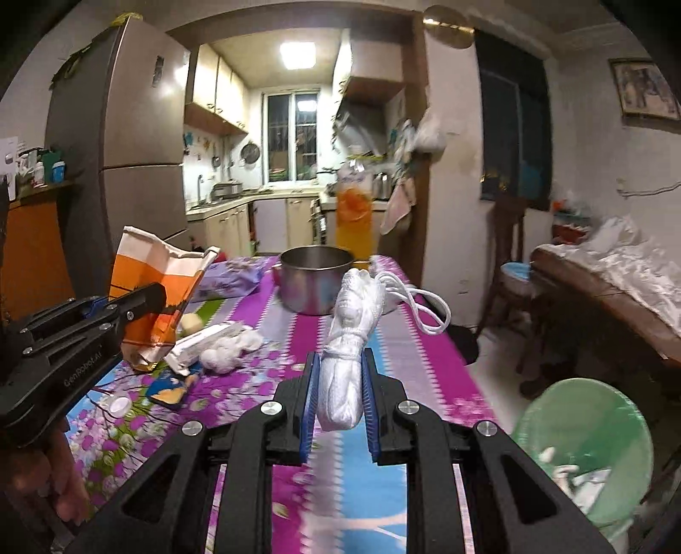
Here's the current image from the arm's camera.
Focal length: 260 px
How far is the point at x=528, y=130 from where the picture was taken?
1.28 meters
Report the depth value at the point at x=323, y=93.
2.83 meters
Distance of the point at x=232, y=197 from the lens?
2.80 meters
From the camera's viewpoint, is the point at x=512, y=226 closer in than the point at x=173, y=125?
nope
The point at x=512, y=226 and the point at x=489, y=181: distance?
0.33 meters
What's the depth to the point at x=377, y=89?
1.49 meters
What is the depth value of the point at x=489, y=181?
1.37 meters
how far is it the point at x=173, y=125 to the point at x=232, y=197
2.00 meters
